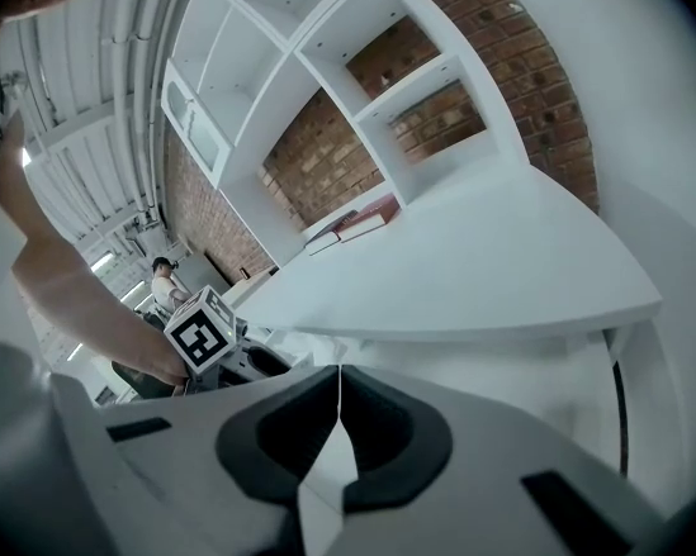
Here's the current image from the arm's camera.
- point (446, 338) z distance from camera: 5 inches.
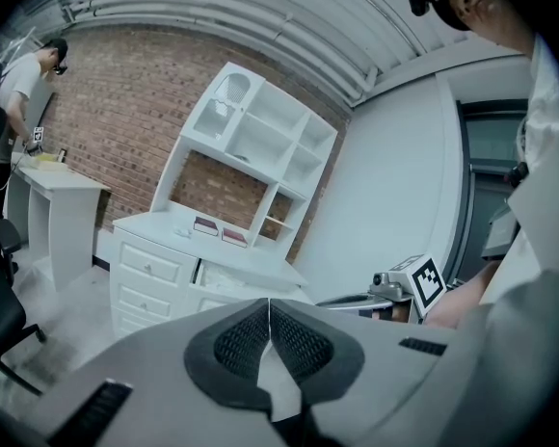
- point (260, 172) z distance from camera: 37 inches.
